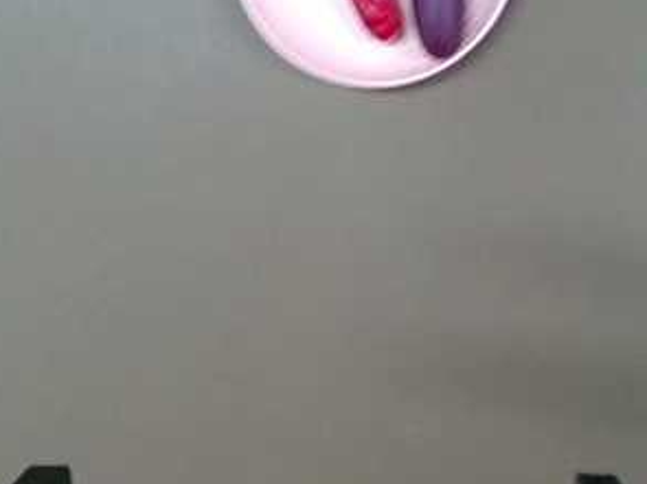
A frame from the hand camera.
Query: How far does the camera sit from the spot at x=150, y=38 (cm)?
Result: 62.8
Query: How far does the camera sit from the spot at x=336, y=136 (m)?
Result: 0.627
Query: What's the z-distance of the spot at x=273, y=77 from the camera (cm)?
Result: 62.5
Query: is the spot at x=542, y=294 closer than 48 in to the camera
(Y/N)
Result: Y.
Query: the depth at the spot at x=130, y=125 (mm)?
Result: 639
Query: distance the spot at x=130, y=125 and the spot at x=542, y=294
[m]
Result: 0.332
